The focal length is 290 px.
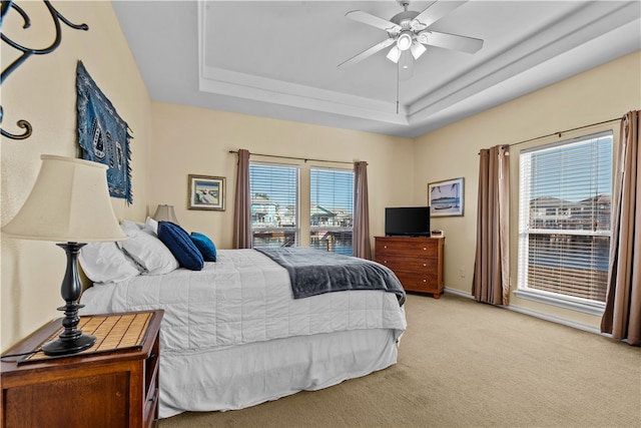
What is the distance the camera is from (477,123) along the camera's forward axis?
432 cm

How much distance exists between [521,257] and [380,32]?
10.5 ft

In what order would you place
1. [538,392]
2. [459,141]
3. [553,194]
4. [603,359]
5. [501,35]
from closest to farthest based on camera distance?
[538,392] < [603,359] < [501,35] < [553,194] < [459,141]

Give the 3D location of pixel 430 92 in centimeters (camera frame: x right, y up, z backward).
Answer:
(159, 175, -425)

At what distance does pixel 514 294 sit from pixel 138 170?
4791 millimetres

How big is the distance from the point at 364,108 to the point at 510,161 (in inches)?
84.1

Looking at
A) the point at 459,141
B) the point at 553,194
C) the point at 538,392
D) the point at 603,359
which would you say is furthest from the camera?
the point at 459,141

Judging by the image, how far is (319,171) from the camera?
4.89m

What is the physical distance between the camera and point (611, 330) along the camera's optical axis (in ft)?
9.20

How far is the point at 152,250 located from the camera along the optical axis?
1.86 m

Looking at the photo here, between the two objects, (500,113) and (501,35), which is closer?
(501,35)

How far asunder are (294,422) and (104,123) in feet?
7.49

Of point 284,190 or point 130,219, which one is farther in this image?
point 284,190

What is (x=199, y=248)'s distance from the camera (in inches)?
97.0

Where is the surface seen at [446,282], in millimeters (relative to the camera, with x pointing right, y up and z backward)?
(2075, -1124, -4852)

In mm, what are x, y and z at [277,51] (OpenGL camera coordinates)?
(-462, 1761, -3189)

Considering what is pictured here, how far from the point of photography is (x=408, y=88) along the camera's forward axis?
4.10m

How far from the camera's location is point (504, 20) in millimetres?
2693

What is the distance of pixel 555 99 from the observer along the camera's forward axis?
3.37m

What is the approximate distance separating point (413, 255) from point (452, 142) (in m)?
1.92

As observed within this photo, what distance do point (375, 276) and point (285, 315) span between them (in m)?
0.74

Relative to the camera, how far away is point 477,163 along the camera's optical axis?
4.31 meters
